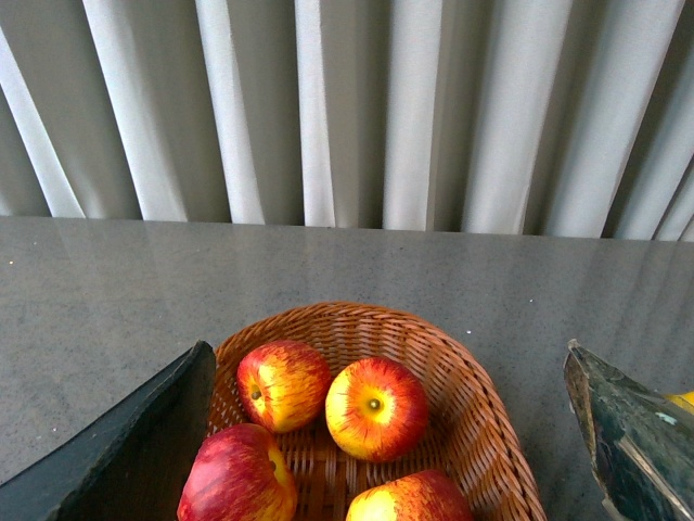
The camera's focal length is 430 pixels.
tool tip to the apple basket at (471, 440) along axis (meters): 0.125
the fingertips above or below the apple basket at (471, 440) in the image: above
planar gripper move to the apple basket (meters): 0.080 to the right, 0.189 down
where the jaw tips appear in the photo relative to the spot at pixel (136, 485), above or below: above
